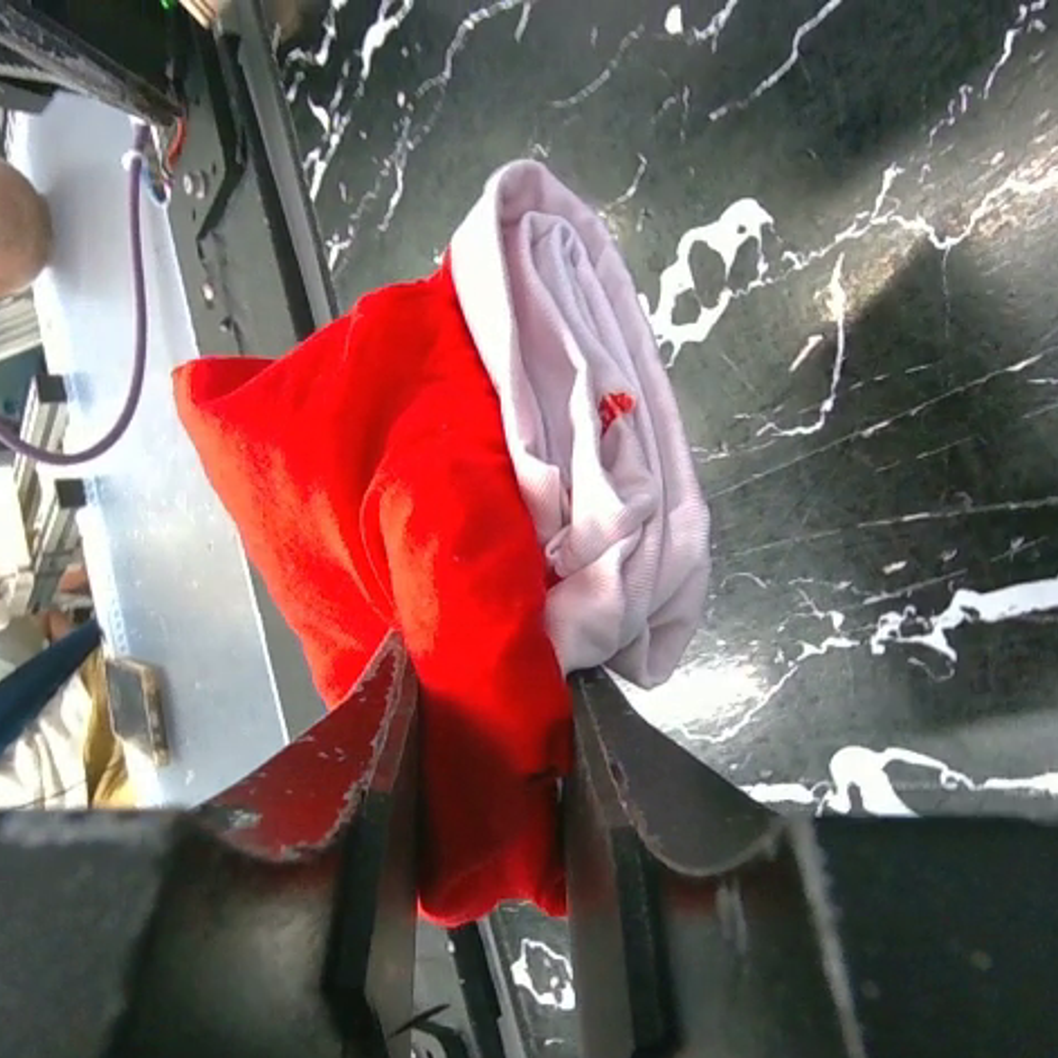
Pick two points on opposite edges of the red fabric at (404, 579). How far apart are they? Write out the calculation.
Actual size ≈ 9.5 cm
Opposite edges: (312, 338), (527, 898)
Apparent size = sqrt((527 - 312)^2 + (898 - 338)^2) = 600 px
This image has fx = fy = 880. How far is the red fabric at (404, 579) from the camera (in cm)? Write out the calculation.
Distance from the camera = focal length * actual size / apparent size = 880 * 9.5 / 600 = 13.9 cm
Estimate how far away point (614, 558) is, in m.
0.12
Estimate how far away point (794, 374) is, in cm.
20.2
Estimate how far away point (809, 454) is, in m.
0.20
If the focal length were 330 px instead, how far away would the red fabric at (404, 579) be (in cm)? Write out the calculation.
Distance from the camera = focal length * actual size / apparent size = 330 * 9.5 / 600 = 5.2 cm
